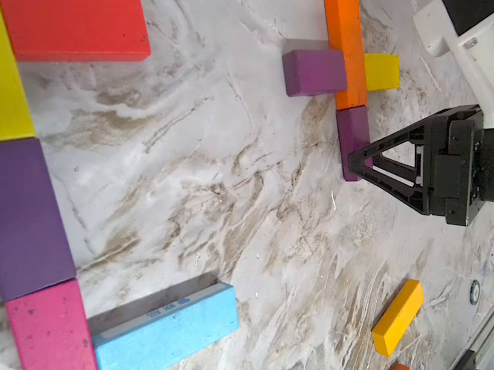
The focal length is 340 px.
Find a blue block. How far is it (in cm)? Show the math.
Location: (142, 346)
Endpoints: (99, 368), (236, 300)
Apparent size = √((236 − 99)² + (368 − 300)²) = 153 px
Real size ≈ 8.3 cm
Distance from the camera = focal length × real size / apparent size = 340 × 8.3 / 153 = 18.4 cm
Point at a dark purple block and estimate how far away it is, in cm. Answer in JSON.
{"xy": [2, 169], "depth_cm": 13.6}
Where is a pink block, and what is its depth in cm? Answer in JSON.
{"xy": [49, 321], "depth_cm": 15.0}
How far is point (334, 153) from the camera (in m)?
0.30
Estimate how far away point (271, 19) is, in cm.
24.3
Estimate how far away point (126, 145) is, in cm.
18.2
